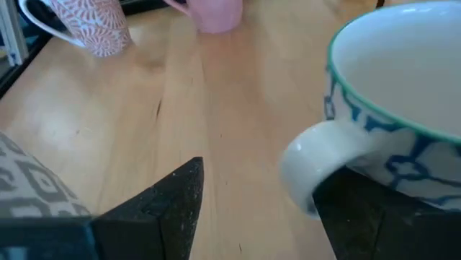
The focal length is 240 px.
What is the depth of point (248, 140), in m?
0.205
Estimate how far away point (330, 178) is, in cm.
8.2
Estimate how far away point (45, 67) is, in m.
0.358
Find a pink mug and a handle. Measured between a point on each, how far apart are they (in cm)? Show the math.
Pink mug: at (215, 14), depth ≈ 31.8 cm
Handle: at (333, 141), depth ≈ 7.6 cm
Gap across the image ≈ 16.9 cm
Depth gap = 31.8 - 7.6 = 24.2 cm
Total distance = sqrt(gap across the image^2 + depth gap^2) = sqrt(16.9^2 + 24.2^2) = 29.5 cm
